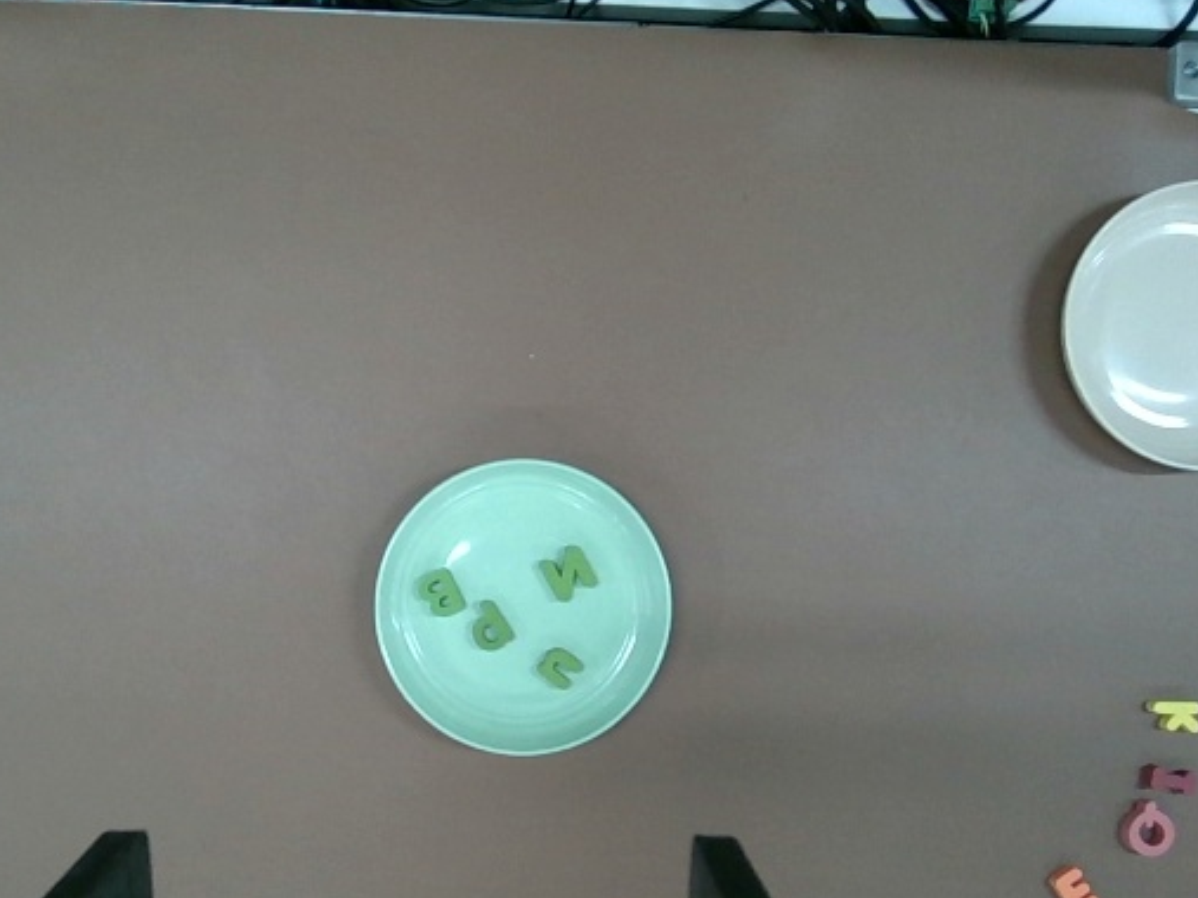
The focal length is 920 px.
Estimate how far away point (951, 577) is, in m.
0.650
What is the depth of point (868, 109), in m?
0.648
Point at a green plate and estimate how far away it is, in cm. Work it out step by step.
Pixel: (525, 580)
Edges: (523, 461), (523, 755)
Apparent size = 755 - 461 = 294 px
Actual size ≈ 19.9 cm
Depth = focal length × actual size / apparent size = 920 × 19.9 / 294 = 62.3 cm
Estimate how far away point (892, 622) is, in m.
0.649
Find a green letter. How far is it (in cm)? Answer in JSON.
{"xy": [573, 573], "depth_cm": 63.7}
